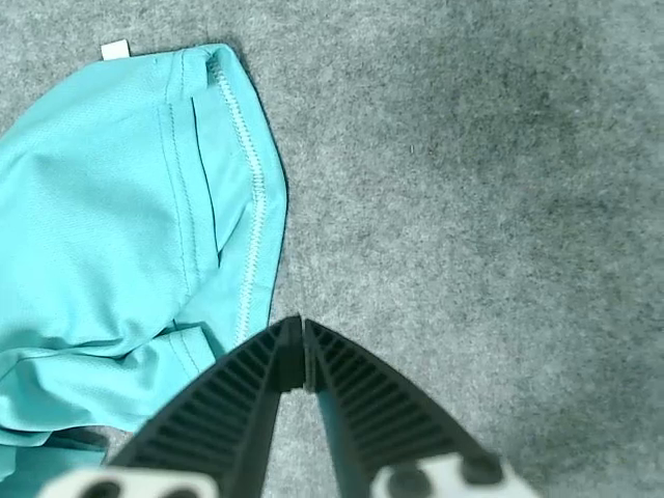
Is the camera closer to the spot at (525, 454) than to the teal shirt at (115, 239)?
no
In this picture, how far from the camera is the spot at (519, 107), in centimeters? Answer in a sentence.
The camera sees the spot at (519, 107) at a depth of 20.0 centimeters.
In terms of distance to the camera, which is greater: the spot at (168, 425) or the spot at (185, 189)? Answer in a sentence.
Of the spot at (168, 425) and the spot at (185, 189), the more remote from the camera is the spot at (185, 189).
Estimate the distance between the camera and the spot at (443, 296). Use centimeters. Answer in a sentence.
By my estimate, the spot at (443, 296) is 22.7 centimeters from the camera.
